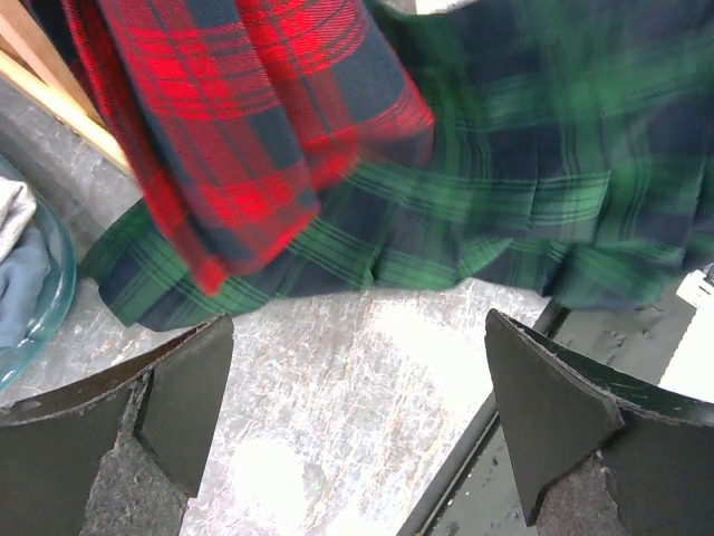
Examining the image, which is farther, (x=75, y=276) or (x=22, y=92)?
(x=22, y=92)

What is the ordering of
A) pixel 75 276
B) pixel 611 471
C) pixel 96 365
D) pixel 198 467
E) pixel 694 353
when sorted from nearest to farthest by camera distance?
pixel 611 471 < pixel 198 467 < pixel 75 276 < pixel 96 365 < pixel 694 353

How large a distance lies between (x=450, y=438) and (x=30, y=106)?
53.1cm

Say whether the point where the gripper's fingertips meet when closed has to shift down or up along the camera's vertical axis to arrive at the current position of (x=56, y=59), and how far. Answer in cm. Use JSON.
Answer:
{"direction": "up", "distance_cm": 17.5}

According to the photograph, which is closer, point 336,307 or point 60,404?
point 60,404

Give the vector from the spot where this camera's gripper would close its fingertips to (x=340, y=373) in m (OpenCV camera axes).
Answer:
(-0.020, 0.079, 0.263)

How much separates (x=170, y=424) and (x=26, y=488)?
4.2cm

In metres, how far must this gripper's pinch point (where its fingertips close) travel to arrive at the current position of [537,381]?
0.064

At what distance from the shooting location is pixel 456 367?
1.393 feet

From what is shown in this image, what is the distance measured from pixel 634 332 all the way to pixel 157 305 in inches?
18.24

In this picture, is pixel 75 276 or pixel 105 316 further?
pixel 105 316

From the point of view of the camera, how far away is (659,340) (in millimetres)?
448

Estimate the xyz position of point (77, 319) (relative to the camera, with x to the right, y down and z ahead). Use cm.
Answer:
(-26.5, 4.6, 40.1)

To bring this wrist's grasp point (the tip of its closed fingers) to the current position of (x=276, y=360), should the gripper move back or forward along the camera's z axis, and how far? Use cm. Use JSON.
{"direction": "forward", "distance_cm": 26.1}

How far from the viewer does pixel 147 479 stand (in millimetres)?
92

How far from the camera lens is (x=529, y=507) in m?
0.109

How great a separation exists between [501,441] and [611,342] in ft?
0.509

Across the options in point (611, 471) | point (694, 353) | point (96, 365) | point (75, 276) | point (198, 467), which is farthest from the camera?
point (694, 353)

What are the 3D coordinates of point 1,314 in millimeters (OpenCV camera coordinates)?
(-252, 31, 301)

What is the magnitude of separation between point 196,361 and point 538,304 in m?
0.401

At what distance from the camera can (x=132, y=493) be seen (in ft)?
0.281

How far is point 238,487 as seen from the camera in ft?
1.249

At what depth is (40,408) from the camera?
7.6cm

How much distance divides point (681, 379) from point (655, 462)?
48.6 centimetres

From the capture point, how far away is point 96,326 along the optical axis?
40.1cm

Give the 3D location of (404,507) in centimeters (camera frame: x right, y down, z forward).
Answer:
(3.7, 21.3, 39.0)

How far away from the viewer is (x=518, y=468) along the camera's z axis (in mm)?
117
